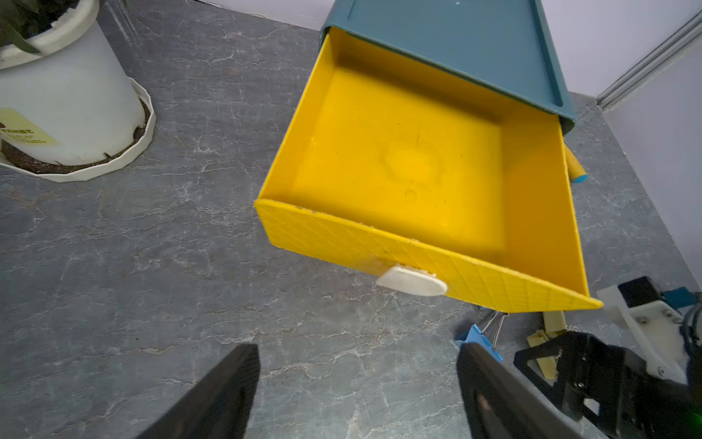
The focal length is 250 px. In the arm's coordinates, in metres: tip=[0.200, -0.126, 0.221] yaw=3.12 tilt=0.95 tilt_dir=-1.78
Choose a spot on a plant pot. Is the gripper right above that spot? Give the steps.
Plant pot: pixel (68, 94)
Spot straight below the gripper: (308, 350)
Offset right in the image ≈ -0.264 m
Offset up in the image ≈ 0.217 m
Image right, in the arm's axes = (cos(yaw), sin(yaw)) = (cos(3.12), sin(3.12)) = (-1.000, 0.022)
Image up, in the arm's axes = (-sin(yaw), cos(yaw)) = (-0.022, -1.000)
Move = offset right × image right + offset up × image up = -0.264 × (-1.000, 0.022) + 0.217 × (-0.022, -1.000) = (0.259, -0.223) m
New position = tip + move = (0.200, -0.126) + (0.259, -0.223) = (0.459, -0.349) m
Length of the move = √(0.259² + (-0.223)²) = 0.342 m
Lined up (within 0.02 m)? 0.342 ≥ 0.02, so no
